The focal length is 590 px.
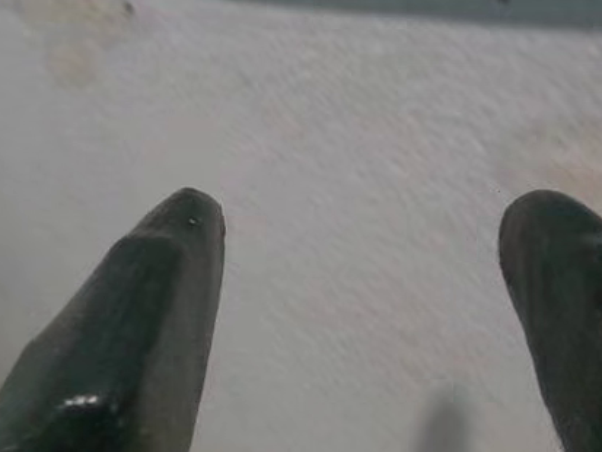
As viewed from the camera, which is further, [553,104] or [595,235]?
[553,104]

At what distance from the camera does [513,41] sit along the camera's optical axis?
4.80 inches

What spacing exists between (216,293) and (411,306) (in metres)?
0.091

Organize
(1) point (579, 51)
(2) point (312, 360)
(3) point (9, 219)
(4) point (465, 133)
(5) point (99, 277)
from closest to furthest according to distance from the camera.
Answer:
(5) point (99, 277) < (1) point (579, 51) < (4) point (465, 133) < (2) point (312, 360) < (3) point (9, 219)

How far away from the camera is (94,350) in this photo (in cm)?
6.2

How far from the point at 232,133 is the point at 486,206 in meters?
0.089

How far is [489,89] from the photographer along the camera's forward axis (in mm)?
130

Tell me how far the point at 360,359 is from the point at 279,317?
36 millimetres

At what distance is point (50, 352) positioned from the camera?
62mm

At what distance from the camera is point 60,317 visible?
67 mm

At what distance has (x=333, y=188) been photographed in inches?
6.86

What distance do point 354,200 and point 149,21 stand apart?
0.097 m

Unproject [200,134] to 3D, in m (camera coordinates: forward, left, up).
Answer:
(0.206, 0.035, 0.032)

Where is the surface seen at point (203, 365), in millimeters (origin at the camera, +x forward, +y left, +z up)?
(85, 14, -20)

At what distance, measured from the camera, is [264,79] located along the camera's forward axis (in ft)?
0.571

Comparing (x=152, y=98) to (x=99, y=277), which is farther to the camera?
(x=152, y=98)

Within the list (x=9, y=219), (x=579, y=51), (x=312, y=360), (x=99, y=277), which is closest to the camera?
(x=99, y=277)

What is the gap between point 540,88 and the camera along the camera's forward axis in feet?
0.403

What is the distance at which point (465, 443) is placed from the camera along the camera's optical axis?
0.181m

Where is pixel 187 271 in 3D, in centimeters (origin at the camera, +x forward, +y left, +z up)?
(7.6, 1.4, -0.6)

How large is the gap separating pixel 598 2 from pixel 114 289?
0.332ft

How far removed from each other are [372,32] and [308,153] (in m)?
0.044
